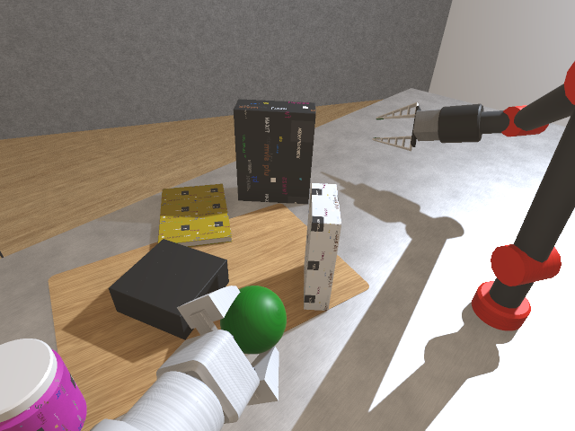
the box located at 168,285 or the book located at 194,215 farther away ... the book
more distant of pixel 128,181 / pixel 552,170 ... pixel 128,181
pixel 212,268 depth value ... 53.3 cm
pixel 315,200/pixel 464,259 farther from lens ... pixel 464,259
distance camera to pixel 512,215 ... 76.4 cm
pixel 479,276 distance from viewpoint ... 61.2 cm
